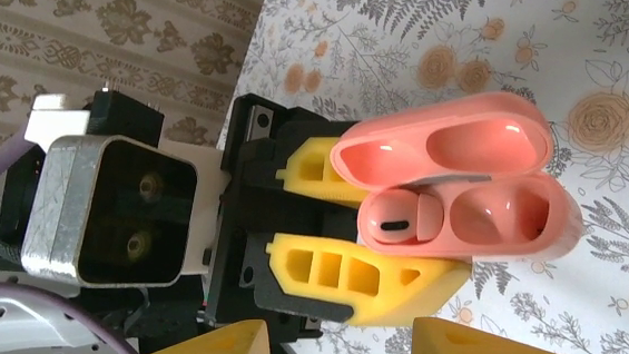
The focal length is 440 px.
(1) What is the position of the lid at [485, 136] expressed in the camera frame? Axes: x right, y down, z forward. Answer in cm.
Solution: (3.6, -0.9, 10.4)
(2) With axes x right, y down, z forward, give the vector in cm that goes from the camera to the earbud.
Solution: (1.9, 1.2, 12.0)
